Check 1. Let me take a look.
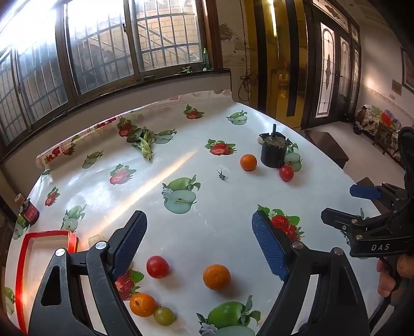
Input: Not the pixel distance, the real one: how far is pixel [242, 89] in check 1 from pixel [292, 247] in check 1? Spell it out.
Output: One hundred fifty-four centimetres
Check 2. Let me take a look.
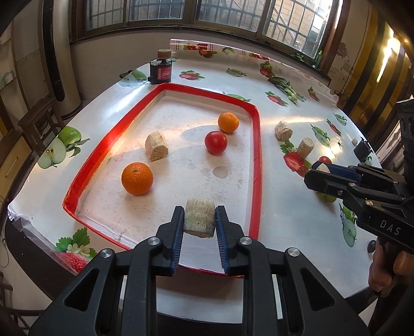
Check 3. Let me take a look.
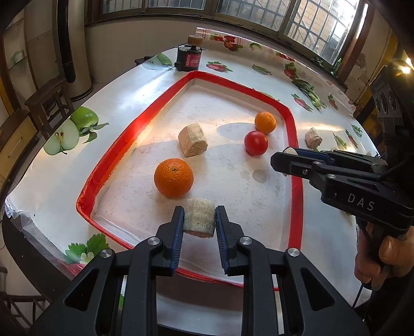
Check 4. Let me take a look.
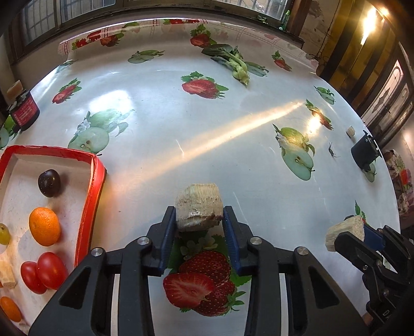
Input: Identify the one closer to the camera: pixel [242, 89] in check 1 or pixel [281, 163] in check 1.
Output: Pixel [281, 163] in check 1
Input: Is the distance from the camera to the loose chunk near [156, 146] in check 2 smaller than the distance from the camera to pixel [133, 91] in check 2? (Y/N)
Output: Y
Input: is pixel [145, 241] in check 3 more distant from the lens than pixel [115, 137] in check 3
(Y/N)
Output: N
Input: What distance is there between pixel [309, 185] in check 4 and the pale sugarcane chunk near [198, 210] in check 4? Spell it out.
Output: Fifteen centimetres
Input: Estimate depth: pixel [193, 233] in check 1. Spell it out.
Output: Twenty-four centimetres
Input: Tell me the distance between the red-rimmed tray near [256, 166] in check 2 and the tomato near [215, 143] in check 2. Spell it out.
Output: Six centimetres
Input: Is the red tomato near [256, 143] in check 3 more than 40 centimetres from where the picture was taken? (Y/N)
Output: N
